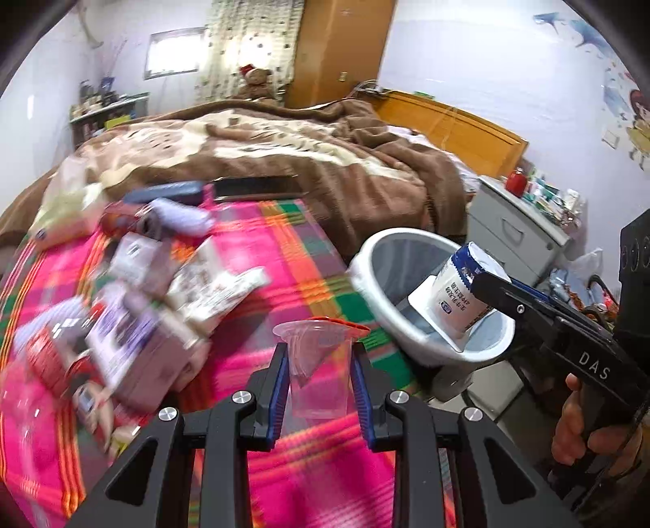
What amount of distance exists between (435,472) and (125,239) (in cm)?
23.5

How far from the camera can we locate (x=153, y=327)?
108 millimetres

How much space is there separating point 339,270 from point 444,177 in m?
0.685

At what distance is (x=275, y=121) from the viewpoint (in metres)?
1.081

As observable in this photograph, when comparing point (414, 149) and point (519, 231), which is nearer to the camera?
point (519, 231)

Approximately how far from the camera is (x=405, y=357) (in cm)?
21.9

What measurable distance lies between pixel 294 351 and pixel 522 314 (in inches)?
4.93

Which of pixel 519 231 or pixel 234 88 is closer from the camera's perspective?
pixel 519 231

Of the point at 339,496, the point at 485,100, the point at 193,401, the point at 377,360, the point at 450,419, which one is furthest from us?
the point at 485,100

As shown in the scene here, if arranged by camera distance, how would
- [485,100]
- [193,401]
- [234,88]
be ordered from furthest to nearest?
1. [234,88]
2. [485,100]
3. [193,401]

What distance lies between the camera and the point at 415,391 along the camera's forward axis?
192mm

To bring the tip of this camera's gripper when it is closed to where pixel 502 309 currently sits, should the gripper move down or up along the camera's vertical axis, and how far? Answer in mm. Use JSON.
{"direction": "up", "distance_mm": 20}

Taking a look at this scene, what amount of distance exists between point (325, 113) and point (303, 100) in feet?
2.130

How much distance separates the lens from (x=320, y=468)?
0.137 metres

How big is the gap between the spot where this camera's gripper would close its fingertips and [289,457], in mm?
85

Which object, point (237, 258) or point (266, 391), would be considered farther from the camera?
point (237, 258)

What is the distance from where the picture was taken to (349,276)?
0.284m

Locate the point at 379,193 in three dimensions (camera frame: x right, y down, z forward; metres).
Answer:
(0.168, -0.269, 0.687)

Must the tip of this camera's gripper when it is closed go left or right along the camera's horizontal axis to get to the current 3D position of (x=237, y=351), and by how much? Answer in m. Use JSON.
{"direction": "left", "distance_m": 0.068}

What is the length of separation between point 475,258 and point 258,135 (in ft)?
3.062

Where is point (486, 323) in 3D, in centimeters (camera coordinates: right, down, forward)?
(25.3, 6.0, 32.4)

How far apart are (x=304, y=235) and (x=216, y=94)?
8.045 ft

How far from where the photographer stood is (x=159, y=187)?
0.310 m

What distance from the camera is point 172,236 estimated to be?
0.904 ft

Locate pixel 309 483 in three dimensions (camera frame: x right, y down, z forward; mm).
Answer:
(-8, 132, 127)

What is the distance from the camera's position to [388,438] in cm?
6.2

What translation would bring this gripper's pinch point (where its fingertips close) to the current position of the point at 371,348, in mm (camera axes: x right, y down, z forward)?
(45, 23, 87)
